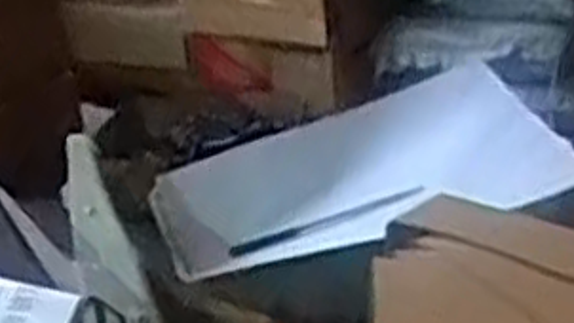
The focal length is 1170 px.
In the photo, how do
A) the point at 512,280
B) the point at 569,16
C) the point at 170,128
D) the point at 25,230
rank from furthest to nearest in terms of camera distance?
the point at 569,16, the point at 170,128, the point at 25,230, the point at 512,280

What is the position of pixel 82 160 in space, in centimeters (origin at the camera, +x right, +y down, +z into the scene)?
(-13.2, -0.1, 75.6)

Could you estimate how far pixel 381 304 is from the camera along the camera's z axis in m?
0.580

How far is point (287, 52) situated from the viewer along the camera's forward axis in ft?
6.605

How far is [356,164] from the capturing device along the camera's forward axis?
80.8cm

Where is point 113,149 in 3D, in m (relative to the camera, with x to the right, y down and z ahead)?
(-0.145, -0.010, 0.978)

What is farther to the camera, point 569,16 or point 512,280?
point 569,16

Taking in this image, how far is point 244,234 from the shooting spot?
83.6 centimetres

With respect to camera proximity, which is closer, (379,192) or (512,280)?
(512,280)

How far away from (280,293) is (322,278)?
0.034 m

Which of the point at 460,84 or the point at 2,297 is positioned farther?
the point at 460,84

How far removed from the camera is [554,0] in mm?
1695

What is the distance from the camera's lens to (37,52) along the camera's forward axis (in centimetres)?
97.9

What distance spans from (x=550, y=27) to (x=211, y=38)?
2.006 feet

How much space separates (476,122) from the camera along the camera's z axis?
2.537ft

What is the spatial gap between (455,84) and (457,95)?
0.014 meters

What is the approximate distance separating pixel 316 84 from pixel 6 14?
115.6 cm

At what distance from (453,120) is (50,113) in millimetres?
395

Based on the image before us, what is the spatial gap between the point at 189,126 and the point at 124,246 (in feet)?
0.832

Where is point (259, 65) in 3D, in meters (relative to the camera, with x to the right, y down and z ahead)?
(-0.049, -0.169, 2.065)

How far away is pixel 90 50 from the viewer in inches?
89.53

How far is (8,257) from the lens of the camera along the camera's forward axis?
74.2 cm

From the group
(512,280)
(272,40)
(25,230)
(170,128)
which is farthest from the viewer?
(272,40)
